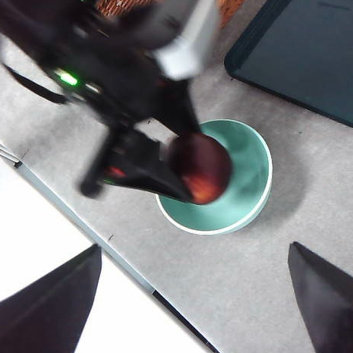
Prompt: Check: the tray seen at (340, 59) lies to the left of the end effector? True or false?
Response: false

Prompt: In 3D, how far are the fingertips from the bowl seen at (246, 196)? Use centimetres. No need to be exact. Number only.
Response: 23

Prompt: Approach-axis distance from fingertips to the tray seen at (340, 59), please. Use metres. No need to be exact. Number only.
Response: 0.30

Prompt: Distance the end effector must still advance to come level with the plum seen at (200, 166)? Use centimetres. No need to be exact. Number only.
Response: 15

